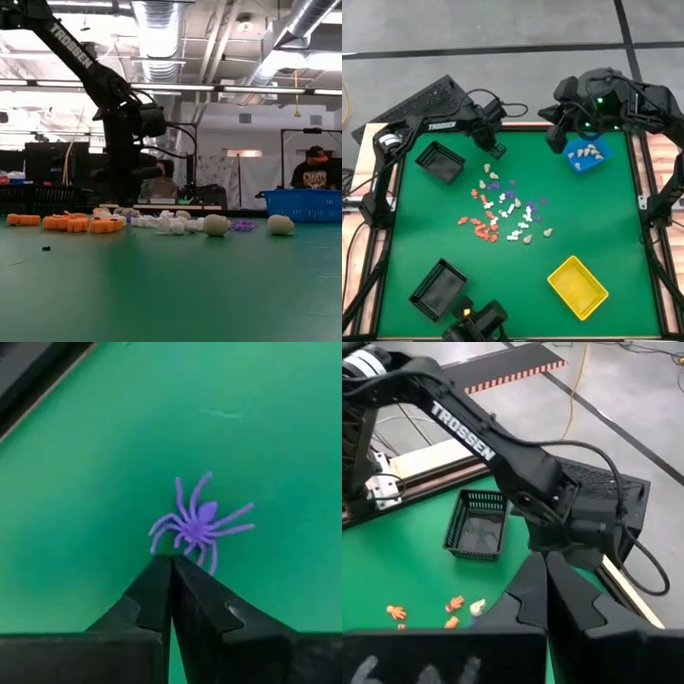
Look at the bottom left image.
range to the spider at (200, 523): 11 centimeters
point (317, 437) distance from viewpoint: 11 centimeters
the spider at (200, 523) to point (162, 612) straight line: 5 centimeters
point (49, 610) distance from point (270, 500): 9 centimeters
